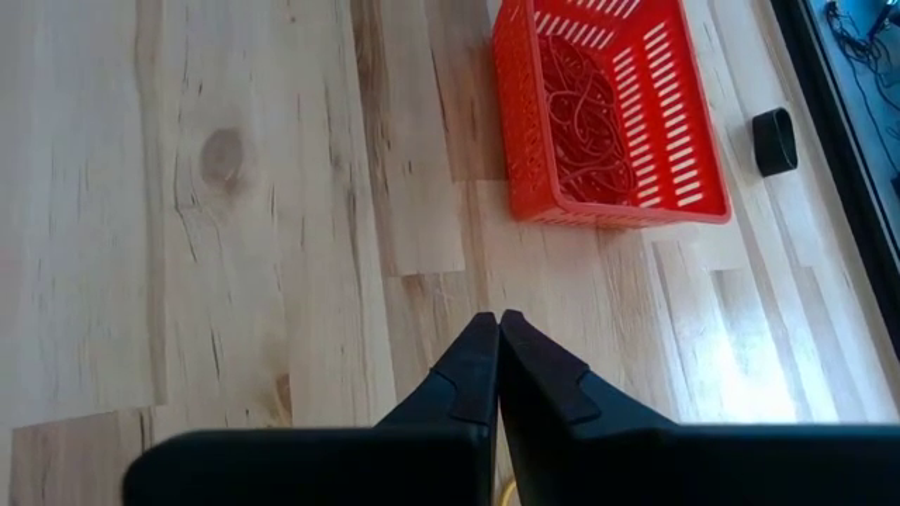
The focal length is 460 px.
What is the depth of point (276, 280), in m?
0.197
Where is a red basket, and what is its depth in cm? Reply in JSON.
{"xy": [629, 33], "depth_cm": 29.2}
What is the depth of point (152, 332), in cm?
17.4
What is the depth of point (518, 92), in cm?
23.7
